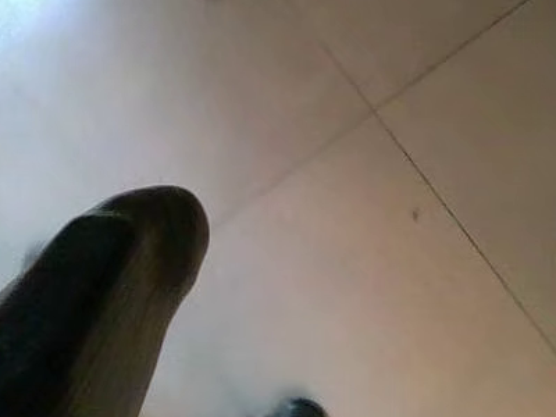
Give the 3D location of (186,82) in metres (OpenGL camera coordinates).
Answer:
(-0.112, 0.155, -0.705)

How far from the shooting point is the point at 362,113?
68.1 cm

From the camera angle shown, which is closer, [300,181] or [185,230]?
[185,230]

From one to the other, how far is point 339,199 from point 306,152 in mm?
70

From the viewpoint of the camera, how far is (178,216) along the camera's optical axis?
0.093 m

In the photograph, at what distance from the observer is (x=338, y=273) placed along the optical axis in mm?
675

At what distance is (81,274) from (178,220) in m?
0.026

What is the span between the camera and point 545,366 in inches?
25.75

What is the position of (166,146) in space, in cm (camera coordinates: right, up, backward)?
(-13.6, 7.6, -70.5)

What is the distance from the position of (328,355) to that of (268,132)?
0.273m

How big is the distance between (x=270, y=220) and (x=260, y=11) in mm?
262

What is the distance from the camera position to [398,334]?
66.7 cm

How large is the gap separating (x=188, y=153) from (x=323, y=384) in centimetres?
31.7

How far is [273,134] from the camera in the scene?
69.0 cm

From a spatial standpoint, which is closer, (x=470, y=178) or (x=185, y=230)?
(x=185, y=230)

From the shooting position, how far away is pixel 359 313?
26.41 inches

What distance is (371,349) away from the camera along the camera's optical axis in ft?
2.192

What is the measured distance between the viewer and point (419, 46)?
68.8 centimetres

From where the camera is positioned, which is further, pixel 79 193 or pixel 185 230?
pixel 79 193

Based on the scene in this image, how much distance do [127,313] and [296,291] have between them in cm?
61.2

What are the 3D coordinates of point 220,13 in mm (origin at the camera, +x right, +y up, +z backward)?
(-73, 245, -707)
